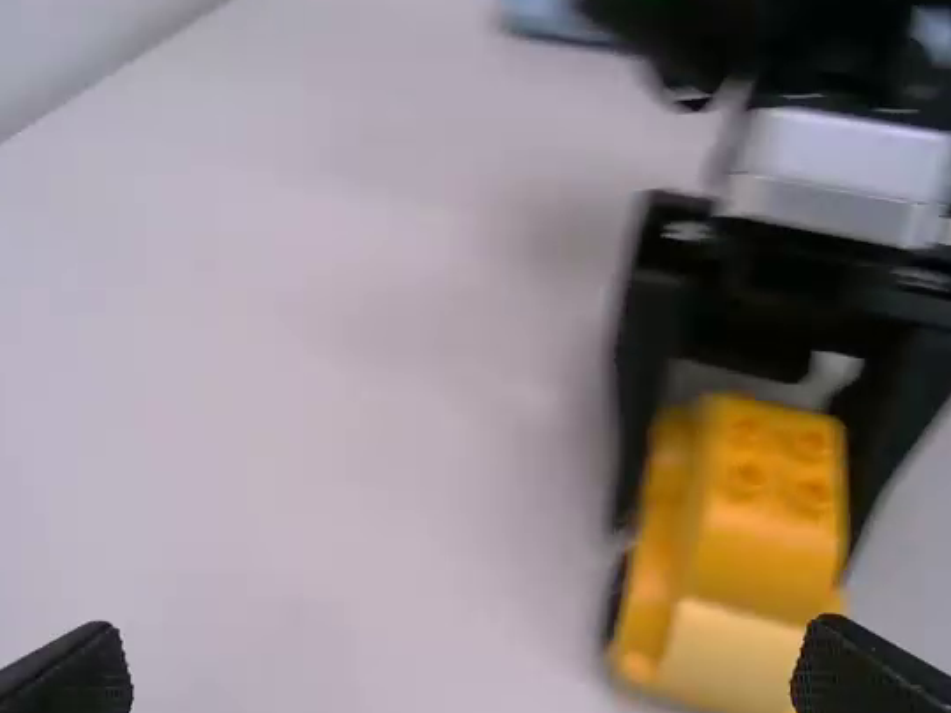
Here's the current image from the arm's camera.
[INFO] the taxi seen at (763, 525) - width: 2 inches.
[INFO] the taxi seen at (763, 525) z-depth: 7 inches.
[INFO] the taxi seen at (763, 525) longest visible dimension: 4 inches.
